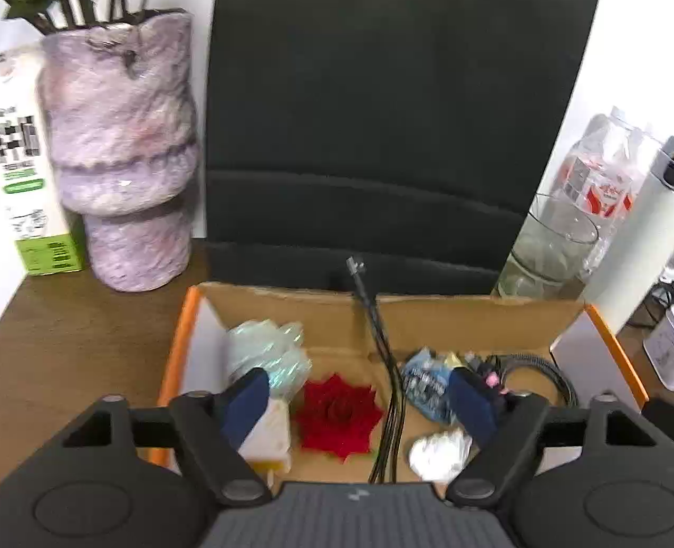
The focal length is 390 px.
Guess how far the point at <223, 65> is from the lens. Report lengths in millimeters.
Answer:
218 millimeters
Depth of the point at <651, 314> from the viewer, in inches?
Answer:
15.3 inches
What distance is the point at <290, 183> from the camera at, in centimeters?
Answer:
27.4 centimeters
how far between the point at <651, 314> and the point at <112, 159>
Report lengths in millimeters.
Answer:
600 millimeters
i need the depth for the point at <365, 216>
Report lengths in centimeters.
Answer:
29.4 centimeters
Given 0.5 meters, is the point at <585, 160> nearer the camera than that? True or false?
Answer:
true
